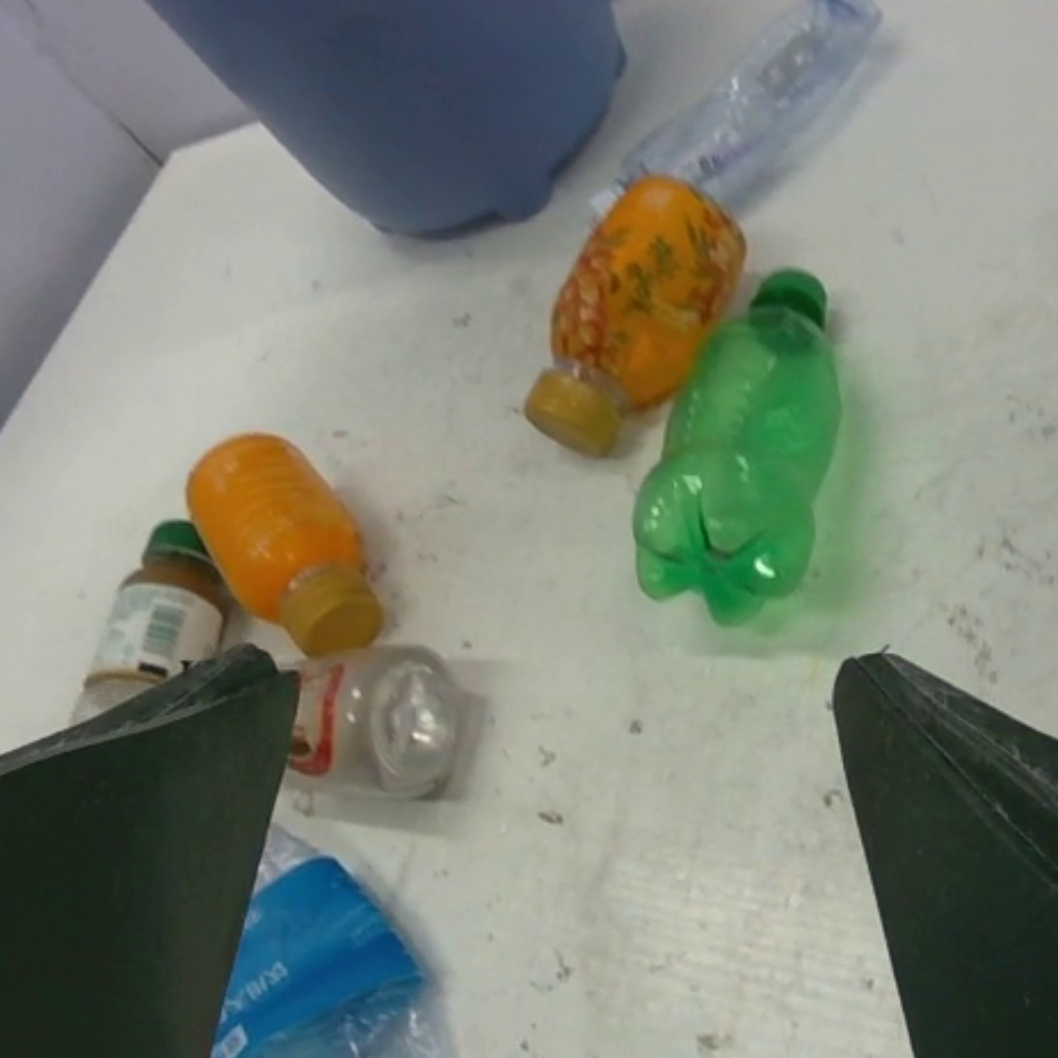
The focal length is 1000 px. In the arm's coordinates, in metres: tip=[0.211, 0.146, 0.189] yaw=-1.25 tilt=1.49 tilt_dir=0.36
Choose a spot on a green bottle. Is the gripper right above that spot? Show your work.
Green bottle: pixel (725, 524)
Spot straight below the gripper: (874, 941)
Offset right in the image ~ -0.011 m
Offset up in the image ~ 0.113 m
Image right, in the arm's axes = (cos(yaw), sin(yaw)) = (cos(-1.25), sin(-1.25)) = (0.315, -0.949)
Image up, in the arm's axes = (-sin(yaw), cos(yaw)) = (0.949, 0.315)
Move = offset right * image right + offset up * image up = -0.011 * (0.315, -0.949) + 0.113 * (0.949, 0.315) = (0.104, 0.046) m
Target = tip + move = (0.211, 0.146) + (0.104, 0.046) = (0.315, 0.192) m
Length of the move = sqrt(0.104**2 + 0.046**2) = 0.114 m
Lined up (within 0.02 m)? 0.114 >= 0.02, so no
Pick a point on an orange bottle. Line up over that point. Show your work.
Orange bottle: pixel (656, 268)
Spot straight below the gripper: (874, 941)
Offset right in the image ~ -0.032 m
Offset up in the image ~ 0.261 m
Image right, in the arm's axes = (cos(yaw), sin(yaw)) = (cos(-1.25), sin(-1.25)) = (0.315, -0.949)
Image up, in the arm's axes = (-sin(yaw), cos(yaw)) = (0.949, 0.315)
Move = offset right * image right + offset up * image up = -0.032 * (0.315, -0.949) + 0.261 * (0.949, 0.315) = (0.238, 0.113) m
Target = tip + move = (0.211, 0.146) + (0.238, 0.113) = (0.449, 0.259) m
Length of the move = sqrt(0.238**2 + 0.113**2) = 0.263 m
Lined up already (within 0.02 m)? 0.263 >= 0.02, so no
